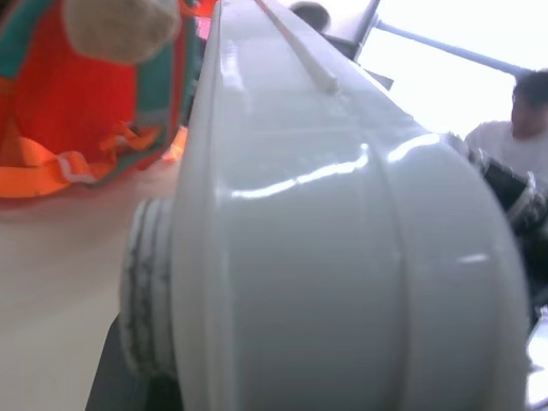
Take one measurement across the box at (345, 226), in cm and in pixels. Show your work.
Real size: about 5.2 cm
Edge pixels: (133, 226), (509, 226)
Size in the image = 509 - 133 = 376 px
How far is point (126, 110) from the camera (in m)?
0.378
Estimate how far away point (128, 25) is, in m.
0.282
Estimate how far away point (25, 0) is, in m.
0.308
